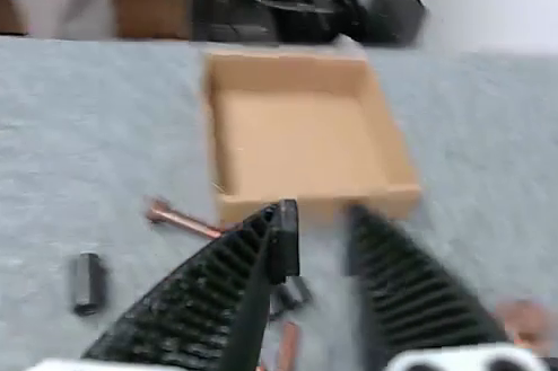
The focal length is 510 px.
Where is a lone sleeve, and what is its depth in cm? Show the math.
Pixel: (86, 282)
Opposite edges: (88, 253), (88, 315)
Span in pixels = 315 - 253 = 62 px
Physical span ≈ 4.1 cm
Distance = focal length × physical span / span in pixels = 510 × 4.1 / 62 = 33.7 cm
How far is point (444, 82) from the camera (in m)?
0.540
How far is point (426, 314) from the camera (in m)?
0.089
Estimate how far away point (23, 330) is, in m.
0.305
